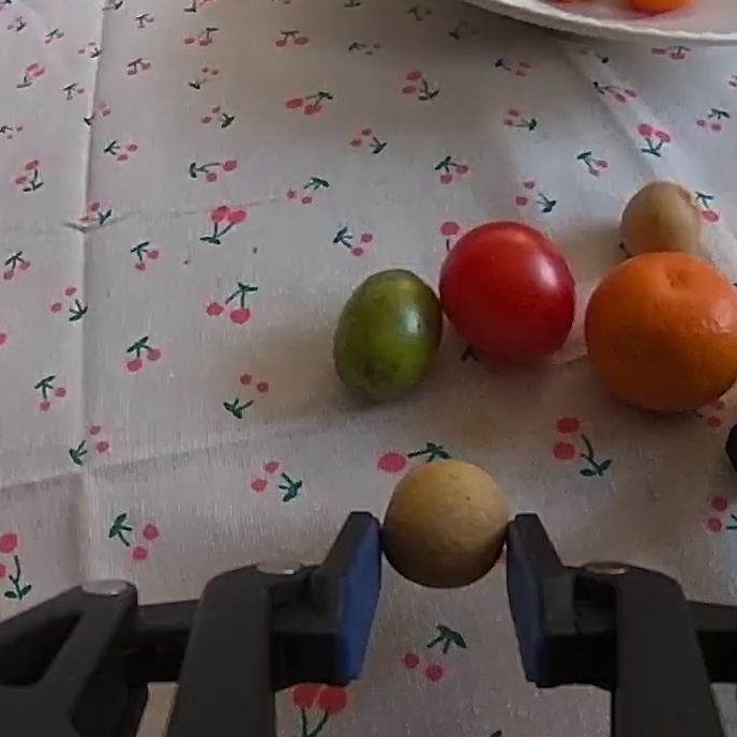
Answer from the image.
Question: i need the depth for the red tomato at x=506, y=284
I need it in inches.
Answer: 8.1

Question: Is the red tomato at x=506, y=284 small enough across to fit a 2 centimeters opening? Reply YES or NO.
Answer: NO

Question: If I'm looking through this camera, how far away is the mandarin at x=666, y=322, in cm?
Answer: 18.9

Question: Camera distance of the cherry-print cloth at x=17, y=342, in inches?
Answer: 9.0

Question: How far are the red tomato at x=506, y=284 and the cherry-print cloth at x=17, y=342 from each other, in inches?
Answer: 6.1

